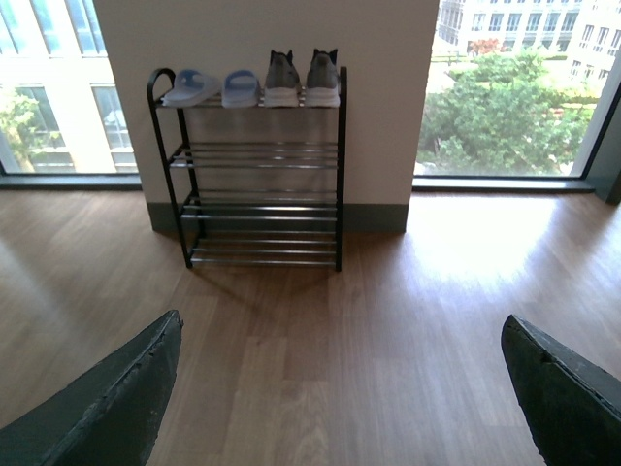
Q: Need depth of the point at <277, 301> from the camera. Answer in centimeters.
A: 109.8 cm
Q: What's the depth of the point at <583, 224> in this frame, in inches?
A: 57.5 in
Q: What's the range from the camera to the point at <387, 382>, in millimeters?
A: 876 mm
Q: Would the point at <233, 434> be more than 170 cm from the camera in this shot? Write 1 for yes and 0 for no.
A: 0
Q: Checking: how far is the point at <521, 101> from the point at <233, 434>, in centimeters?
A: 160.8 cm
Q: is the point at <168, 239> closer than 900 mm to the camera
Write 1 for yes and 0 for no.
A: 0
